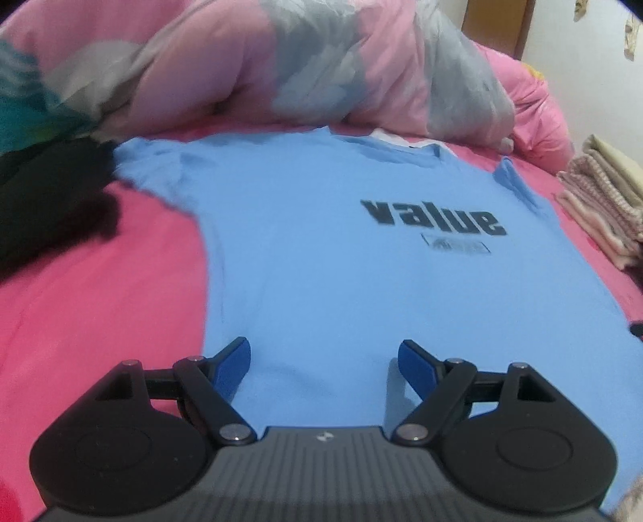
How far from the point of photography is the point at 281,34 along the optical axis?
271 mm

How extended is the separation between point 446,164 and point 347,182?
8.97 inches

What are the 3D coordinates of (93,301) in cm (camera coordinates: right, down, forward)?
(-14.8, 1.8, 15.2)

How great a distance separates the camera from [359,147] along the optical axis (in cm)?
39.3

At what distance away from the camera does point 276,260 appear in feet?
0.679

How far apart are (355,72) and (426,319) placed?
0.357 m

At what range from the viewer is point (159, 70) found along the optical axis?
0.261 m

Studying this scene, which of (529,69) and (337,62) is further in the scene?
(529,69)

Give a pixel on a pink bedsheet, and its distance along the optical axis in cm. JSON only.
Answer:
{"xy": [101, 289], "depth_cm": 16.0}

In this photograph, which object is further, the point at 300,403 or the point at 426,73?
the point at 426,73

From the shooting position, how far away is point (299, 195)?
0.275 metres

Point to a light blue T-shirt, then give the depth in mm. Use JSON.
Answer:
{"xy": [322, 249], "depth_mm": 225}

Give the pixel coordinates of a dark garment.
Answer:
[48,201]

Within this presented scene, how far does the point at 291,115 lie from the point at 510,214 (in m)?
0.345

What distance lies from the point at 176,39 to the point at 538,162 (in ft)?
2.906

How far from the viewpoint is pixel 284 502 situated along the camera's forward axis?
3.9 cm

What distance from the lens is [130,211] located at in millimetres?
229

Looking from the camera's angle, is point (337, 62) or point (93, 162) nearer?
point (93, 162)

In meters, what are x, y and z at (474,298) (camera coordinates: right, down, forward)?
(0.118, 0.019, 0.214)

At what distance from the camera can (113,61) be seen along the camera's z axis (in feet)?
0.742

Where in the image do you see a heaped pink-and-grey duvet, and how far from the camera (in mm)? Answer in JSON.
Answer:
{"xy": [281, 68], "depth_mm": 321}
